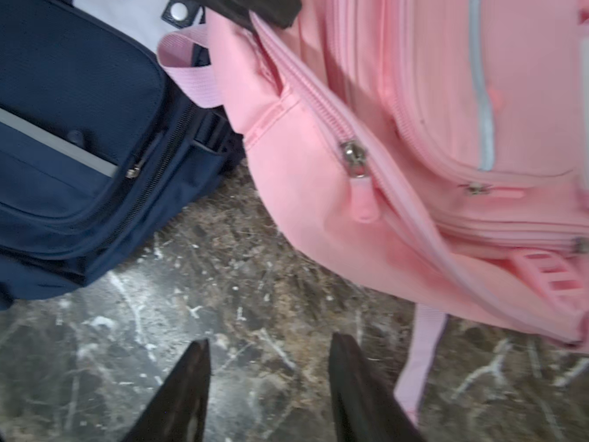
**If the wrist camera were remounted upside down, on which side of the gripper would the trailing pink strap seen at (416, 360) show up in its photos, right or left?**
left

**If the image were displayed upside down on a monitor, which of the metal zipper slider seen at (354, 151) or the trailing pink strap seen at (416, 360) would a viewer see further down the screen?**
the metal zipper slider

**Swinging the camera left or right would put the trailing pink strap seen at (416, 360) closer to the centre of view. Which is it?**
right

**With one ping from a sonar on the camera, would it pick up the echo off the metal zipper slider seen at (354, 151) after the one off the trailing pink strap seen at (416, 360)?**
no

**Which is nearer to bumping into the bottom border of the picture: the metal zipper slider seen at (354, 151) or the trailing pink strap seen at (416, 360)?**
the trailing pink strap

